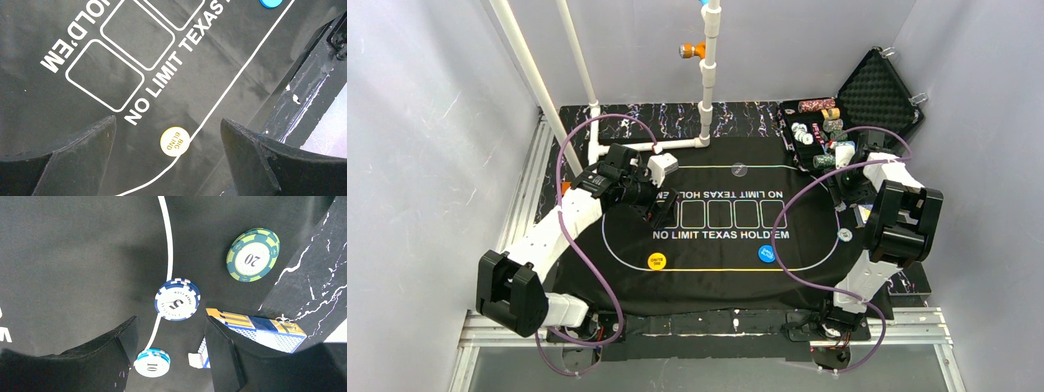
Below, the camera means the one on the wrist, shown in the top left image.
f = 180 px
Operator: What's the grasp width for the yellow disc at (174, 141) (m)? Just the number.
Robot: 0.051
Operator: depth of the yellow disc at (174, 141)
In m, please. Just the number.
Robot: 0.298
